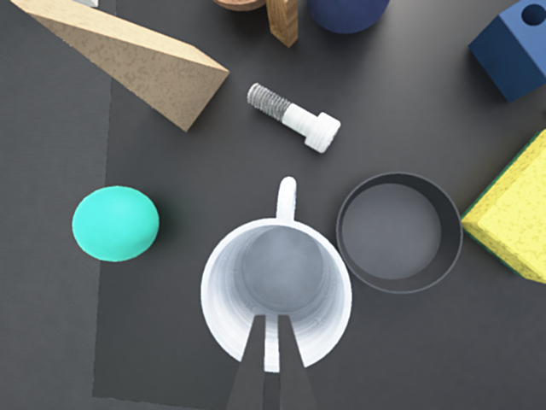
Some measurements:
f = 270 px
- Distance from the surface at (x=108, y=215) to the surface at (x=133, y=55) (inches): 4.7 inches
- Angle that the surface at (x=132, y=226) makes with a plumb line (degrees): 37°
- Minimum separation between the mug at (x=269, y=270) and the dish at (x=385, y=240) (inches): 0.4 inches
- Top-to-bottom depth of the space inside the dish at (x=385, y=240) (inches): 0.7 inches
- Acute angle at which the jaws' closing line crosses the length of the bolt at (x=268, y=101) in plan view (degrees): 32°
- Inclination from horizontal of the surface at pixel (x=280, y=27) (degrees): 90°
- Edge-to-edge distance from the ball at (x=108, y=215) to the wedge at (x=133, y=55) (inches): 2.8 inches
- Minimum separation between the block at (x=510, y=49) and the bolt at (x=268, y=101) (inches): 5.6 inches
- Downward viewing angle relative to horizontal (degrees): 83°
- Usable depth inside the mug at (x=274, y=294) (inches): 3.8 inches
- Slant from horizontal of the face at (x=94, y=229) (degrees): 9°
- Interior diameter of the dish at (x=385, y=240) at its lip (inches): 3.9 inches
